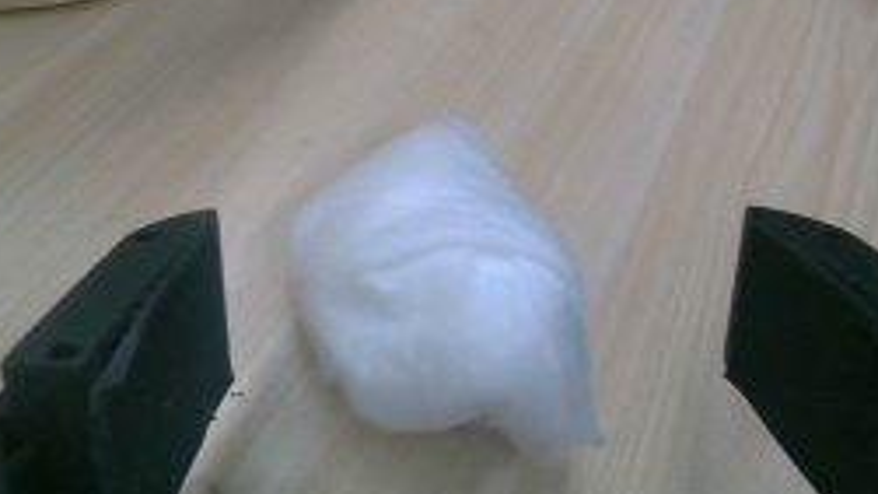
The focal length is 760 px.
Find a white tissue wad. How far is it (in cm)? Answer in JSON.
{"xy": [439, 292], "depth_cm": 11.4}
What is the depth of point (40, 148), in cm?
14.7
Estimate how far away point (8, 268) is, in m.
0.133
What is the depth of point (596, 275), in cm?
15.8
